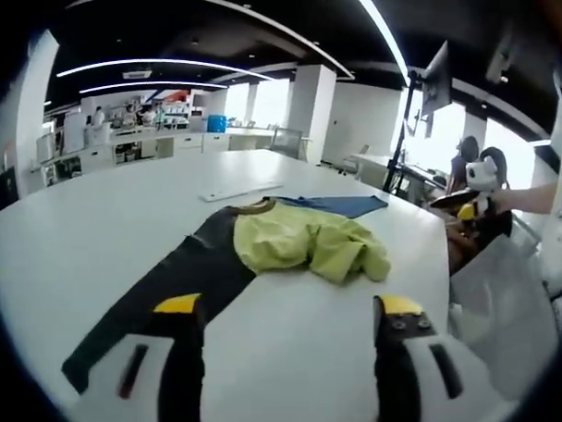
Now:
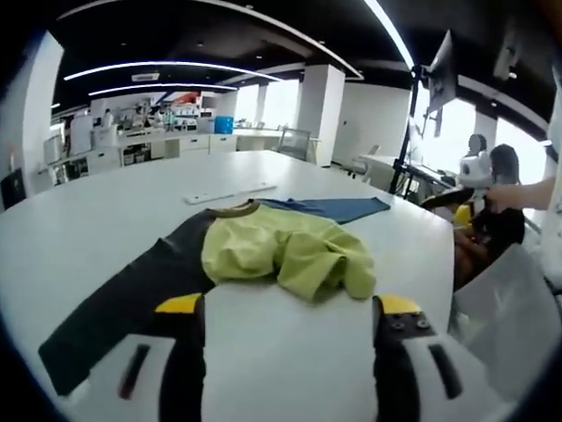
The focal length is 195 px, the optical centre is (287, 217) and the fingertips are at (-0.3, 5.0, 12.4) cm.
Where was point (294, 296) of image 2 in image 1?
[326, 280]
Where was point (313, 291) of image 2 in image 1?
[344, 274]
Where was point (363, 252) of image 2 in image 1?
[376, 242]
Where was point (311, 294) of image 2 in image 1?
[341, 277]
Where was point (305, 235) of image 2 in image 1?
[331, 227]
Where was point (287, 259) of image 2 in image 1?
[319, 248]
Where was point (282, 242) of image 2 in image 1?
[313, 234]
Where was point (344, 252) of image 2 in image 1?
[363, 241]
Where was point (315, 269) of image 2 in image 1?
[342, 256]
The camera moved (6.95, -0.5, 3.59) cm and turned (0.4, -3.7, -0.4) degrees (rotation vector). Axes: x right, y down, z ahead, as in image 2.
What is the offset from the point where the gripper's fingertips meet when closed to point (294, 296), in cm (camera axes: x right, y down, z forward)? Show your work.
Same point in image 1: (326, 280)
Lens distortion: small
Without the rotation = (326, 280) rotated by (-0.4, 3.7, 0.4) degrees = (339, 283)
Shift in x = 339 - 294 = 45 px
Pixels from centre = 339 - 287 = 52 px
Depth = (focal length * move right - pixels from centre * move ahead) / shift = (195 * 6.95 - 52 * 3.59) / 45 = (1355.25 - 186.68) / 45 = 1168.57 / 45 = 26.0 cm
Right of the camera: about 1.1 cm
Down from the camera: about 11.2 cm
From the fingertips = (right, down, depth) - fingertips = (1.1, 11.2, 26.0) - (-0.3, 5.0, 12.4) = (1.4, 6.2, 13.6) cm
Is that point where the fingertips would close? no
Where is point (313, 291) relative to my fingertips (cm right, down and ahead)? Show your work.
Same point in image 1: (344, 274)
Lens distortion: small
Without the rotation = (344, 274) rotated by (-0.4, 3.7, 0.4) degrees = (358, 277)
Shift in x = 358 - 313 = 45 px
Pixels from centre = 358 - 287 = 71 px
Depth = (focal length * move right - pixels from centre * move ahead) / shift = (195 * 6.95 - 71 * 3.59) / 45 = (1355.25 - 254.89) / 45 = 1100.36 / 45 = 24.5 cm
Right of the camera: about 3.5 cm
Down from the camera: about 9.8 cm
From the fingertips = (right, down, depth) - fingertips = (3.5, 9.8, 24.5) - (-0.3, 5.0, 12.4) = (3.8, 4.8, 12.1) cm
Is that point where the fingertips would close? no
